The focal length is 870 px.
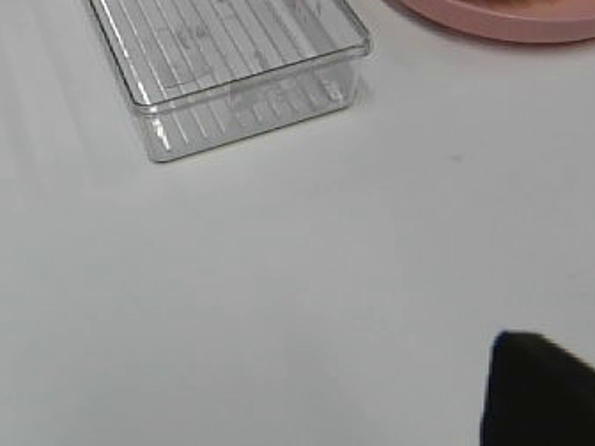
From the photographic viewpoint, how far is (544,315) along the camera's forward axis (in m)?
0.421

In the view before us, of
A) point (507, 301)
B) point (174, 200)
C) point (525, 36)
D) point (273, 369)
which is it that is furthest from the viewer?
point (525, 36)

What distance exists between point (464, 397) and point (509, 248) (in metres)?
0.086

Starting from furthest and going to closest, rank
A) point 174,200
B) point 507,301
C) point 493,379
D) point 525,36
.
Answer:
point 525,36
point 174,200
point 507,301
point 493,379

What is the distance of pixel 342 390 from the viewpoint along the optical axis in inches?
15.47

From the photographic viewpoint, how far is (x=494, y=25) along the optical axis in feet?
1.701

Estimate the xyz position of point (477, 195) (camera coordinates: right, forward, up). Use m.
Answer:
(0.091, 0.463, 0.015)

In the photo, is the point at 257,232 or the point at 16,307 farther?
the point at 257,232

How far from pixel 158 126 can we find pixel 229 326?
11.6cm

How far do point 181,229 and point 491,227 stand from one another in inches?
6.08

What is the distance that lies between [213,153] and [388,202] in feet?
0.321

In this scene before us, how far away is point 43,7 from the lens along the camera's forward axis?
1.792 ft

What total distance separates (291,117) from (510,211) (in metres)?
0.125

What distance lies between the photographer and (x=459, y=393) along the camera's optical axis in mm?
395

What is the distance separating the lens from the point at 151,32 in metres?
0.535

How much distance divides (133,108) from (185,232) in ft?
0.225

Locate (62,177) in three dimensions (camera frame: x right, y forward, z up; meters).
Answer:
(-0.127, 0.461, 0.024)

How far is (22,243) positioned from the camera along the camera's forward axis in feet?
1.423

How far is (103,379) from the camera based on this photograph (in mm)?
390

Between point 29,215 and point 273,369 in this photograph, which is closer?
point 273,369

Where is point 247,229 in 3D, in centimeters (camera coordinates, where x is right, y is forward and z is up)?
(-2.6, 44.5, -0.3)

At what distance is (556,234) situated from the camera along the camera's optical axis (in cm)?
45.0

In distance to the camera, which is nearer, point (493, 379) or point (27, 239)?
point (493, 379)
